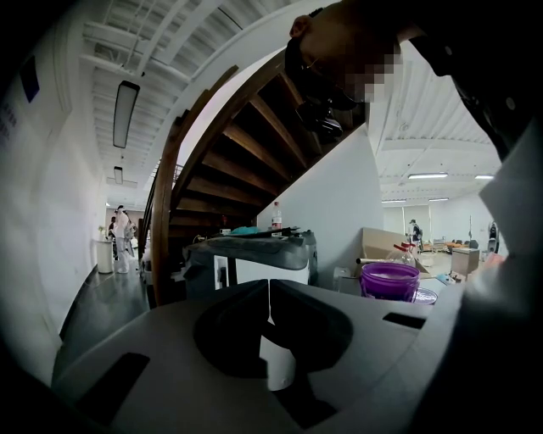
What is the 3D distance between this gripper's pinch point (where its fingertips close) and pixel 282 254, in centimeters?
40.0

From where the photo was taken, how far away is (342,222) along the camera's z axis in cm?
146.2

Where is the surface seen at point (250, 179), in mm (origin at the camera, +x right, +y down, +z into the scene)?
(-193, -411, 1331)

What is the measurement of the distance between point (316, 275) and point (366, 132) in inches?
77.44

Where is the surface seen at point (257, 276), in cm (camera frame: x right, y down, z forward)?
(-4.3, 22.7, 46.5)

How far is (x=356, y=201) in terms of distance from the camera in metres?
1.39

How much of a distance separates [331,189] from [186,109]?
1.93m

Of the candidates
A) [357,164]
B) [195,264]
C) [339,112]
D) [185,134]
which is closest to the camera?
[195,264]

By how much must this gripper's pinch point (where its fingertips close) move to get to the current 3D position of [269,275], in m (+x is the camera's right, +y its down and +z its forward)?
(-0.006, 0.167, 0.350)

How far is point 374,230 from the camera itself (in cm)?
124.5

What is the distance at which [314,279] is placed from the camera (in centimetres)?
124.5

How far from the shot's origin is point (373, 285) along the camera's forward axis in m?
0.23

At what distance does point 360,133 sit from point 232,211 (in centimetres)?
206.4

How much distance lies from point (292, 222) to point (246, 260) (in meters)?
1.36

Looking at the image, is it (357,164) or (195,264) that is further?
(357,164)

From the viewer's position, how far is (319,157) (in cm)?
155.5

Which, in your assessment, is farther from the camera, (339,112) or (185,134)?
(339,112)

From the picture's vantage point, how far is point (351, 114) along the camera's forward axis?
1069 millimetres

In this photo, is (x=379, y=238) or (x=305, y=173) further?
(x=305, y=173)

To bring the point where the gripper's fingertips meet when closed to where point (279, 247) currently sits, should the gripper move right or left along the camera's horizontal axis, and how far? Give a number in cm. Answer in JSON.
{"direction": "right", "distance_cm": 3.6}

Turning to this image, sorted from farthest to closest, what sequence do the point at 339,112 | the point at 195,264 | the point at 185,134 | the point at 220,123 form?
the point at 339,112
the point at 185,134
the point at 220,123
the point at 195,264

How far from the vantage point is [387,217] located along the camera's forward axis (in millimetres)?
4162

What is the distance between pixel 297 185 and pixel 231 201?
3.016ft

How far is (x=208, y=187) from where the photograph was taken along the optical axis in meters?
1.16

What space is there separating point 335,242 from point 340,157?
1113 mm

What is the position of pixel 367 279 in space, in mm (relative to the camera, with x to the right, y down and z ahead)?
(247, 154, 256)

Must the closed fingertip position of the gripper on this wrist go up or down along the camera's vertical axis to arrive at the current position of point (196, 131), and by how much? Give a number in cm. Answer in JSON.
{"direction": "up", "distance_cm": 82.3}
